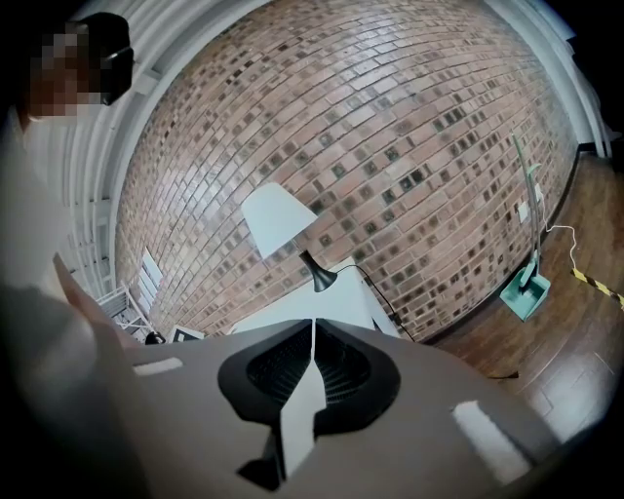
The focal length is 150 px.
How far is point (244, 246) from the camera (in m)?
0.634
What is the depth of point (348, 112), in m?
0.416
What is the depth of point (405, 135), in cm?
40.6
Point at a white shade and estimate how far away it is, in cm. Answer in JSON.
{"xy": [274, 215], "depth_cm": 37.6}
